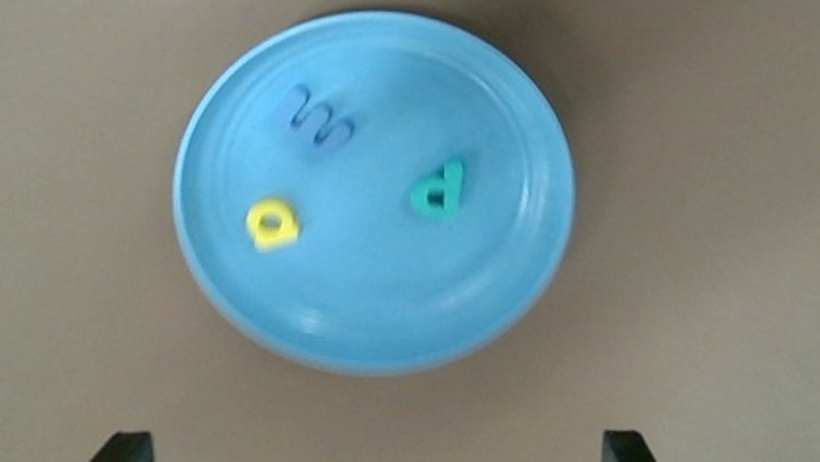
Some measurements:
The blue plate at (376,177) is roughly 19.7 cm across.
